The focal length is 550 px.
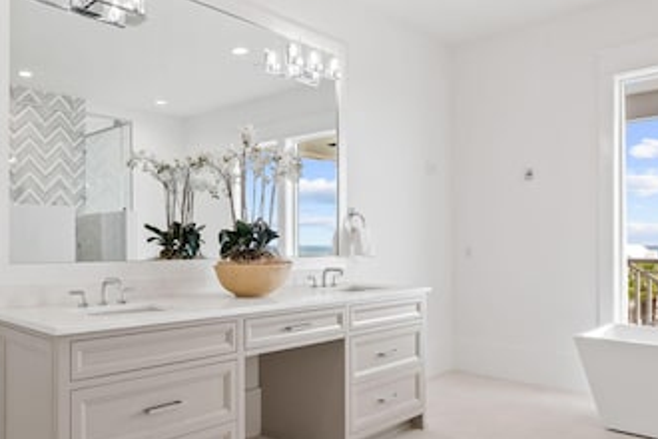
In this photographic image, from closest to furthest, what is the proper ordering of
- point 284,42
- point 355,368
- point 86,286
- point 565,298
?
1. point 86,286
2. point 355,368
3. point 284,42
4. point 565,298

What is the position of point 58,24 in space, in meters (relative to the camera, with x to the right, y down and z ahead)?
(-1.18, -0.85, 2.24)

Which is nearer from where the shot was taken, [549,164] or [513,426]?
[513,426]

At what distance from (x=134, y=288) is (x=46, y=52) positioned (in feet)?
3.69

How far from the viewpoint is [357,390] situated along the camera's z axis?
2.86m

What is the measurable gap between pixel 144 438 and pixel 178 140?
1525mm

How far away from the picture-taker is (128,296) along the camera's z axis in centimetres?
242

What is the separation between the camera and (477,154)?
5.02 meters

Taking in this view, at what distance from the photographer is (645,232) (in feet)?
15.0

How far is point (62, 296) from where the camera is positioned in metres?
2.16

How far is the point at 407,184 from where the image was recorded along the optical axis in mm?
4535

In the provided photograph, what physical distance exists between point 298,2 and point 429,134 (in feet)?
5.81

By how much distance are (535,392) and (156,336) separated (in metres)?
3.40

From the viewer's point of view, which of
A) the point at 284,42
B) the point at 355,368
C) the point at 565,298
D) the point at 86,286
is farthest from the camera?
the point at 565,298

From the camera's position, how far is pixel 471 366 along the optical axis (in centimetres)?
494

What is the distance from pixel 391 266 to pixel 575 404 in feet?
4.90

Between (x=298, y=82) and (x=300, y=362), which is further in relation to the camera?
(x=298, y=82)

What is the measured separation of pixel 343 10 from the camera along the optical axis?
12.9 feet

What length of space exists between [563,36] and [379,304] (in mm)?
2865

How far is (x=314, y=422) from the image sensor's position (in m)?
2.87

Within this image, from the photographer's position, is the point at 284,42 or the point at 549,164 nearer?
the point at 284,42

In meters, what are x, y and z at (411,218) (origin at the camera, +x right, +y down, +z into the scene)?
(0.60, 0.00, 4.57)

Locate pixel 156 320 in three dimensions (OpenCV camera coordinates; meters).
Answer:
(-0.61, 0.36, 1.83)
